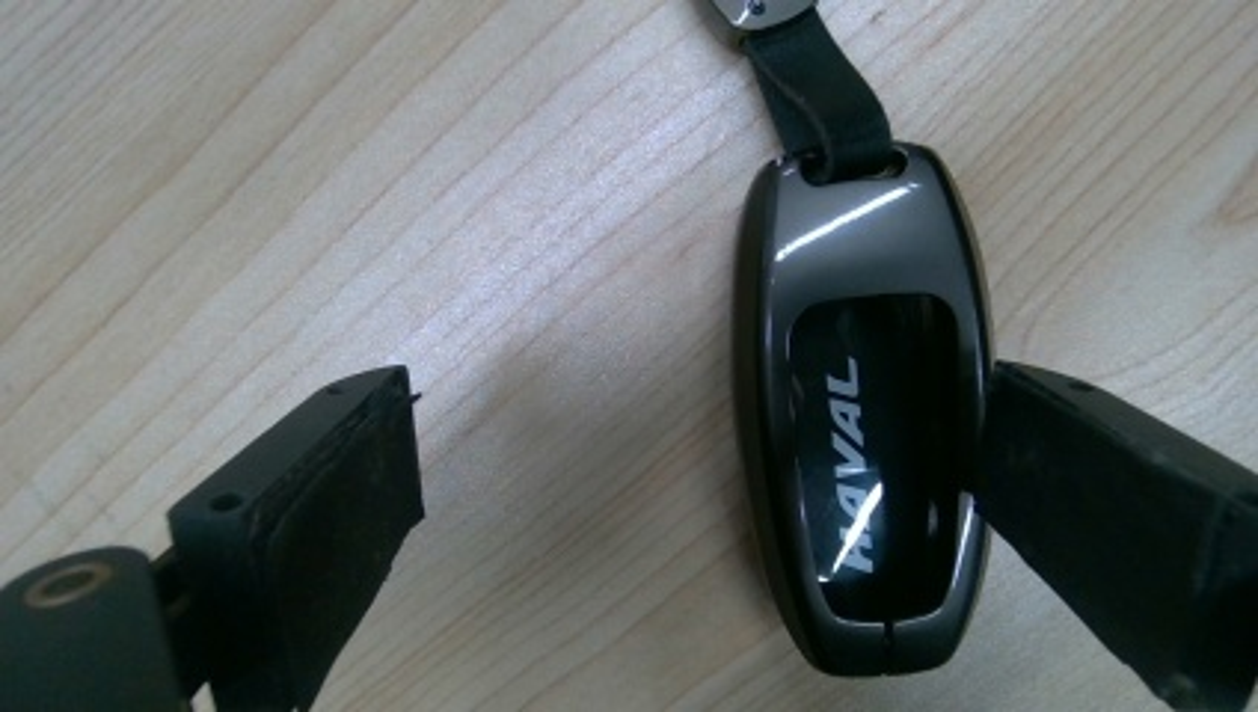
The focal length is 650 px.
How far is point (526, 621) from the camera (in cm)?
12.8
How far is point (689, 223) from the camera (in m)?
0.12
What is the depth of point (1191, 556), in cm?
6.1
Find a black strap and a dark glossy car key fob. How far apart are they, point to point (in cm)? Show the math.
Black strap: pixel (823, 102), depth ≈ 9.7 cm
Dark glossy car key fob: pixel (861, 357), depth ≈ 10.7 cm
Offset across the image ≈ 4.0 cm
Depth offset = 10.7 - 9.7 = 1.0 cm
Distance = √(offset across the image² + depth offset²) = √(4.0² + 1.0²) = 4.1 cm
